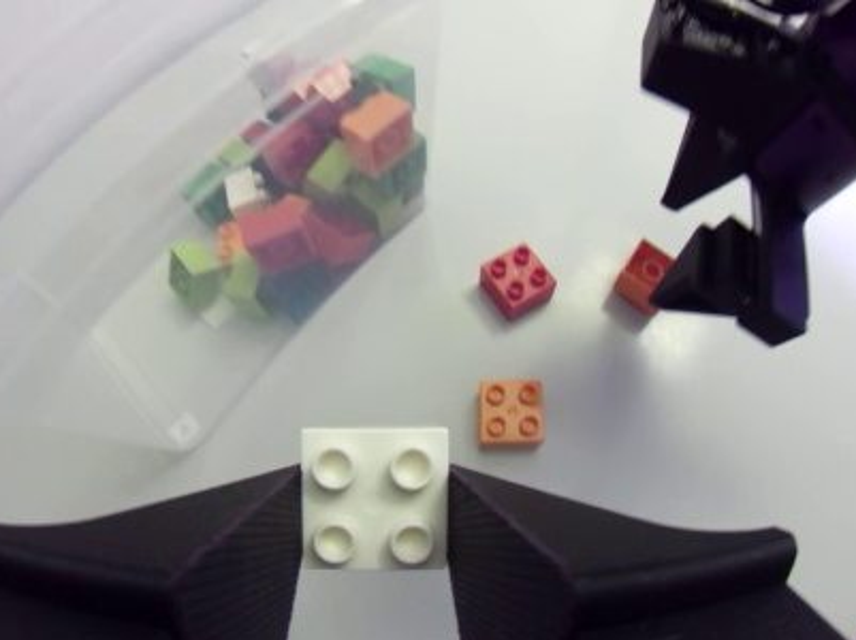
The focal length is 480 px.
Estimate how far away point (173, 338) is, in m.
0.188
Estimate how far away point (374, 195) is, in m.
0.245
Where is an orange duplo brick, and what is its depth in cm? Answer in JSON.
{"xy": [509, 395], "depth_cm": 23.0}
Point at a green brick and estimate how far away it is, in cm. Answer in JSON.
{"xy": [195, 267], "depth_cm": 17.1}
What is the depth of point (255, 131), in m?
0.145
